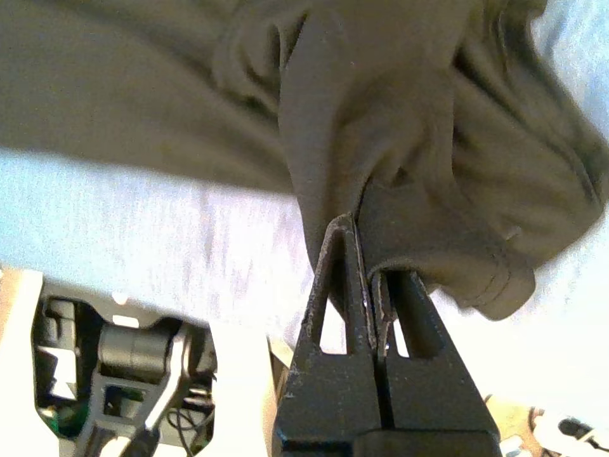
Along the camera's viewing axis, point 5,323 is 676 millimeters out.
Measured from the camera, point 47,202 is 278 millimeters away.
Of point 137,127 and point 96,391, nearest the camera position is point 137,127.
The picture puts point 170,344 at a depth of 655 millimeters.
